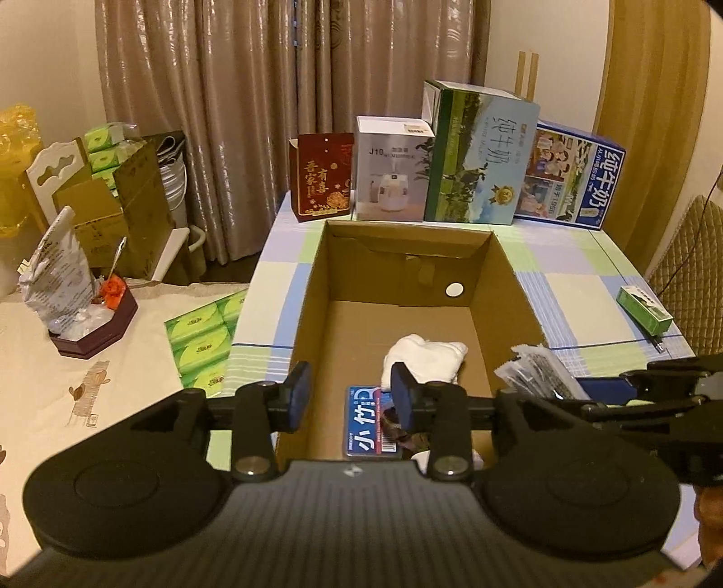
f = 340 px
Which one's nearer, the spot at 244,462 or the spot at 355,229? the spot at 244,462
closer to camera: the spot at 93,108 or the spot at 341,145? the spot at 341,145
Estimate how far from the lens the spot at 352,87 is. 1270mm
